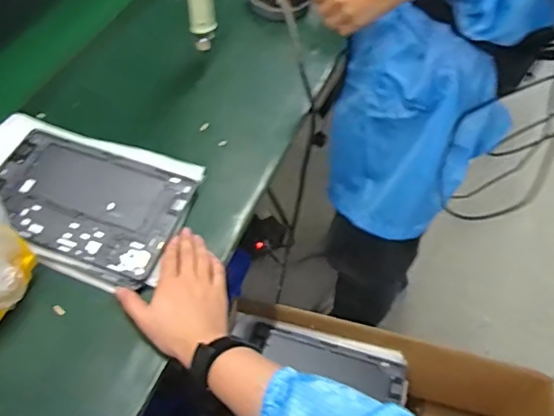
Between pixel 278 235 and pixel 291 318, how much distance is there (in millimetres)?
579

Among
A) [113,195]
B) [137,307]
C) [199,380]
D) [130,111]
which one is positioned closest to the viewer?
[199,380]

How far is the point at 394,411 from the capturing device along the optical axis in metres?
0.398

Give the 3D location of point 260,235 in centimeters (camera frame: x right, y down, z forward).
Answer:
(-4.8, 7.6, 144.1)

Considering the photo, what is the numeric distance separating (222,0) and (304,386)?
0.740 m

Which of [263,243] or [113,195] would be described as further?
[263,243]

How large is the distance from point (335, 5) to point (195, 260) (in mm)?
380

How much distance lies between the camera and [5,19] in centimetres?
103.6

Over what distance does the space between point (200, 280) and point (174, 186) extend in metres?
0.148

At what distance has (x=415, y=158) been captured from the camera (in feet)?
2.627

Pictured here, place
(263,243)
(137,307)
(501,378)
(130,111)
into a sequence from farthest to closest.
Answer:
(263,243), (501,378), (130,111), (137,307)

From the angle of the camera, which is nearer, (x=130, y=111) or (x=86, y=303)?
(x=86, y=303)

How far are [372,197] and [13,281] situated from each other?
57.1 centimetres

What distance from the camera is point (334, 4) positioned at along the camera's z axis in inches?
27.93

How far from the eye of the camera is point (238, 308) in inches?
35.26

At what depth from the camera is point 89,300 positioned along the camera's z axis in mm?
558

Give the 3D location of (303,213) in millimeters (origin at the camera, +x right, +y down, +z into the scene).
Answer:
(71, 18, 1547)

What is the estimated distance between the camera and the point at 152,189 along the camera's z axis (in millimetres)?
655

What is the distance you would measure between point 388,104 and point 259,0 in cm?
34.6

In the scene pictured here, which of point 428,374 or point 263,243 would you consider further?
point 263,243

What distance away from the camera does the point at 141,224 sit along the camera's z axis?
625mm

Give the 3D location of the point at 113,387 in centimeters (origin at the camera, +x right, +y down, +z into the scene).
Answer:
(-16.6, 18.4, 50.2)

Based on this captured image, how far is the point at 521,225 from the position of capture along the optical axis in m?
1.500
